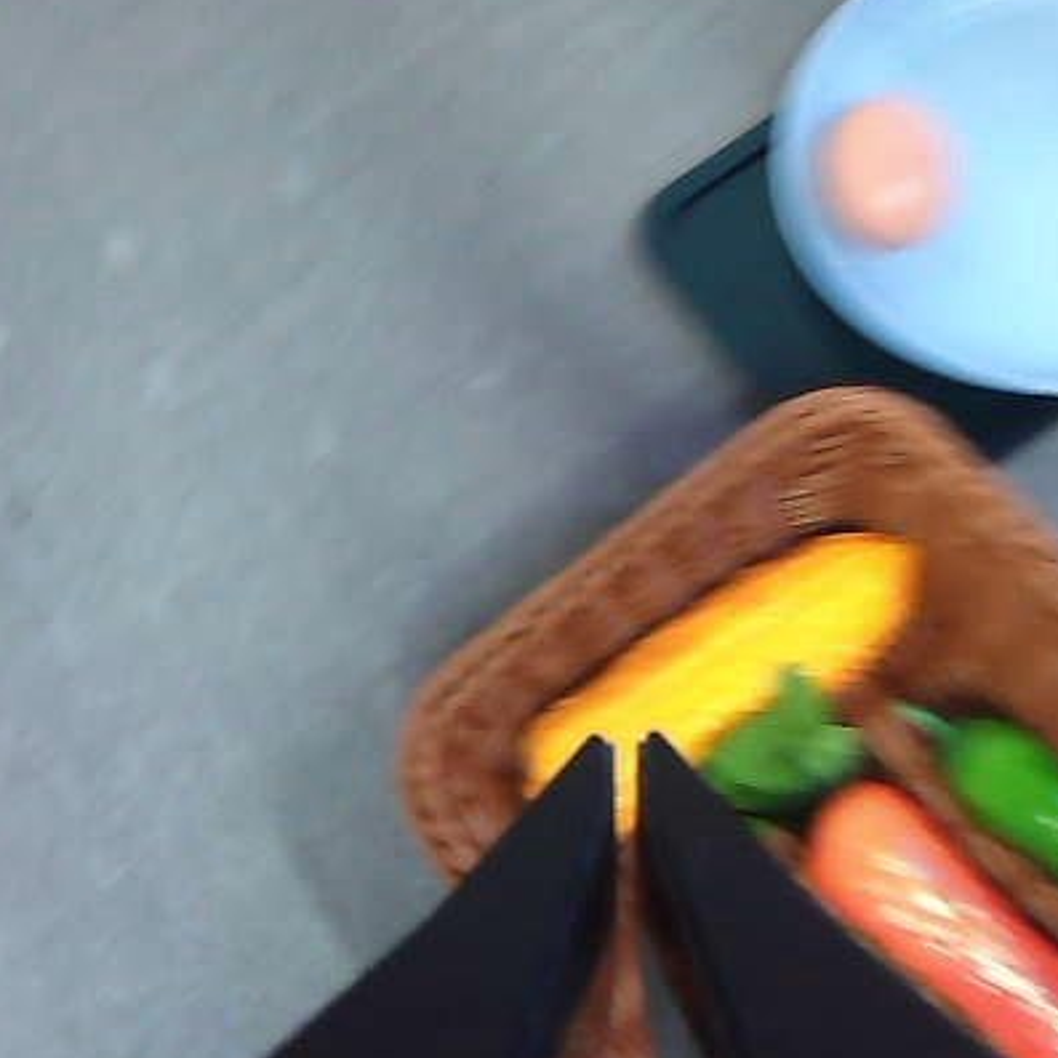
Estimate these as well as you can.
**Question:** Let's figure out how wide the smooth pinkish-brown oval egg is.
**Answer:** The physical width of the smooth pinkish-brown oval egg comes out to 1.8 inches.

